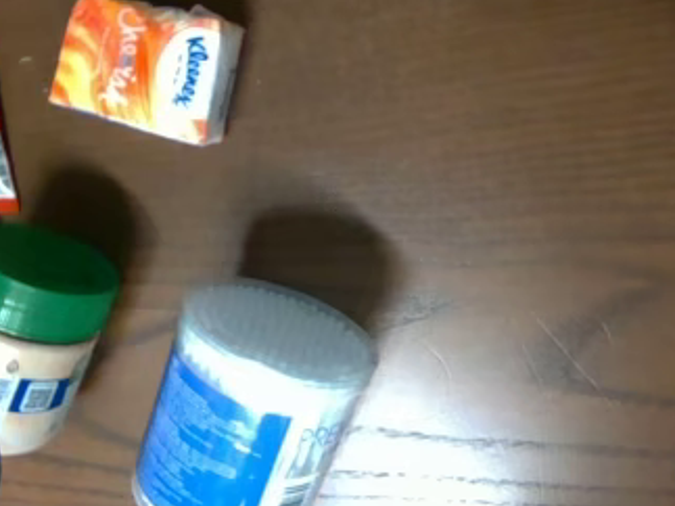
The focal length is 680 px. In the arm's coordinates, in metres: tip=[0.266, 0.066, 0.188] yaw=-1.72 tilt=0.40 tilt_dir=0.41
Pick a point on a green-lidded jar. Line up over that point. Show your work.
Green-lidded jar: pixel (28, 302)
Where the gripper would land: (434, 255)
Error right in the picture ≈ -0.154 m
Error up in the picture ≈ -0.016 m
Picture right, in the arm's axes = (cos(yaw), sin(yaw)) = (cos(-1.72), sin(-1.72)) = (-0.149, -0.989)
Picture up, in the arm's axes = (-sin(yaw), cos(yaw)) = (0.989, -0.149)
Move = error right × picture right + error up × picture up = -0.154 × (-0.149, -0.989) + (-0.016) × (0.989, -0.149) = (0.007, 0.155) m
Target = tip + move = (0.266, 0.066) + (0.007, 0.155) = (0.273, 0.221) m
Distance to move = √(0.007² + 0.155²) = 0.155 m
Lined up before the move (within 0.02 m)? 0.155 ≥ 0.02, so no
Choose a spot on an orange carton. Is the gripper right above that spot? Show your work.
Orange carton: pixel (149, 59)
Where the gripper would land: (434, 255)
Error right in the picture ≈ -0.113 m
Error up in the picture ≈ 0.080 m
Picture right, in the arm's axes = (cos(yaw), sin(yaw)) = (cos(-1.72), sin(-1.72)) = (-0.149, -0.989)
Picture up, in the arm's axes = (-sin(yaw), cos(yaw)) = (0.989, -0.149)
Move = error right × picture right + error up × picture up = -0.113 × (-0.149, -0.989) + 0.080 × (0.989, -0.149) = (0.096, 0.100) m
Target = tip + move = (0.266, 0.066) + (0.096, 0.100) = (0.362, 0.166) m
Distance to move = √(0.096² + 0.100²) = 0.139 m
Lined up (within 0.02 m)? 0.139 ≥ 0.02, so no
